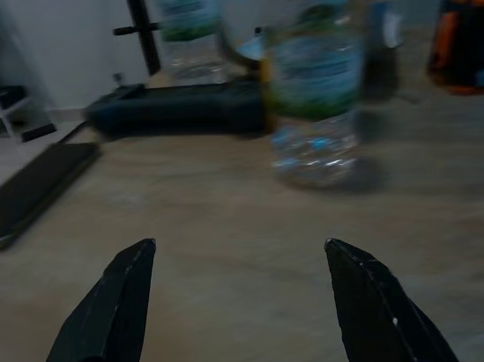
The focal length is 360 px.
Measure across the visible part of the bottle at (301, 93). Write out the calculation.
True size ≈ 5.9 cm
Opposite edges: (268, 93), (357, 93)
Apparent size = 357 - 268 = 89 px
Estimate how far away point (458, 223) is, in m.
0.224
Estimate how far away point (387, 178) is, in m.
0.271
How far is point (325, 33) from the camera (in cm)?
21.3
